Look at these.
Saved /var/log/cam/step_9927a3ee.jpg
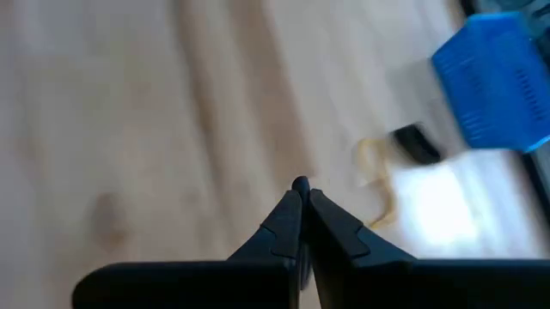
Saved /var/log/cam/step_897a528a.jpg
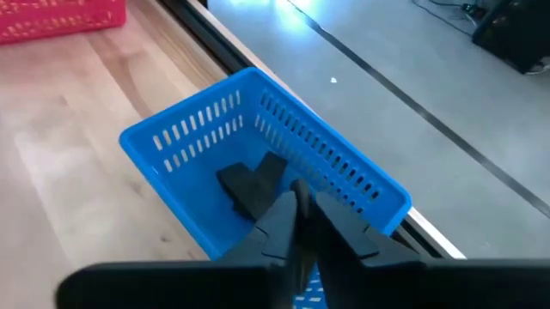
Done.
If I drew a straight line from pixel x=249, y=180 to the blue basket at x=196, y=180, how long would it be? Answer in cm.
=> 4.4
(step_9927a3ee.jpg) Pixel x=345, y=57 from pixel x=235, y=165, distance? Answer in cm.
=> 16.2
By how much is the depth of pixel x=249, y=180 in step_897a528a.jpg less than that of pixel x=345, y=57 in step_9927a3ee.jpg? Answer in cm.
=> 7.9
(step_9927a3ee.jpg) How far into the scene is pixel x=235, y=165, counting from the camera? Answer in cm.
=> 20.5
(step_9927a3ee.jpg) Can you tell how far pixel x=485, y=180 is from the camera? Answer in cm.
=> 33.2
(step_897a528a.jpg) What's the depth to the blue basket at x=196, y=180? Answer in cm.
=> 21.4
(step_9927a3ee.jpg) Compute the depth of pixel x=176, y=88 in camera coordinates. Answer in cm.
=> 20.0
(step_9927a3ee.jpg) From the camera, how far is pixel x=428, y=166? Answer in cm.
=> 29.5
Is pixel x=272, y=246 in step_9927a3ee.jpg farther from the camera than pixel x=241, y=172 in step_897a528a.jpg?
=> No.
